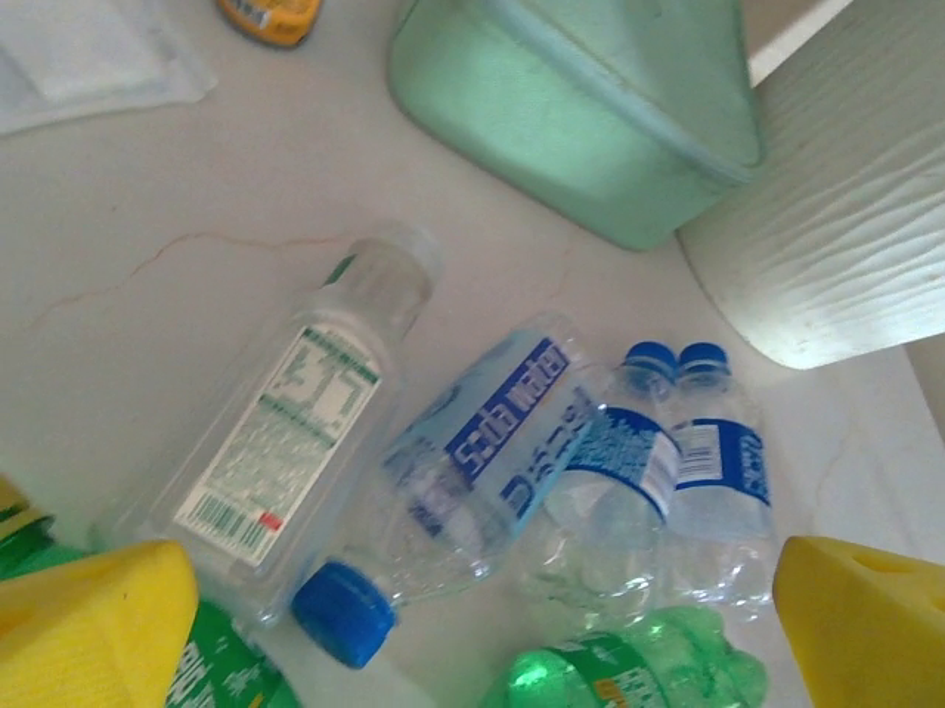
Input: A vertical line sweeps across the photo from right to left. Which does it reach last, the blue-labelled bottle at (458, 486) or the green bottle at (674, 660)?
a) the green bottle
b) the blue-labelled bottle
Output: b)
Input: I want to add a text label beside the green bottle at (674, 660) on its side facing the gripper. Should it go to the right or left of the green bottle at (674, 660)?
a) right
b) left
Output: b)
